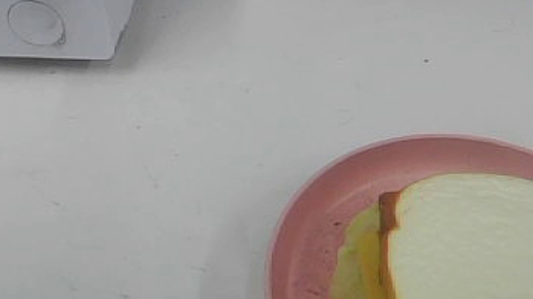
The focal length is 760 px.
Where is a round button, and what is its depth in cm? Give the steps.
Pixel: (37, 25)
Edges: (9, 22), (63, 22)
Size in the image = 63 - 9 = 54 px
Real size ~ 3.5 cm
Depth = focal length * real size / size in the image = 760 * 3.5 / 54 = 49.3 cm
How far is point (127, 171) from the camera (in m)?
0.47
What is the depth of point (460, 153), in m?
0.45
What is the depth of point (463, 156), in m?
0.45
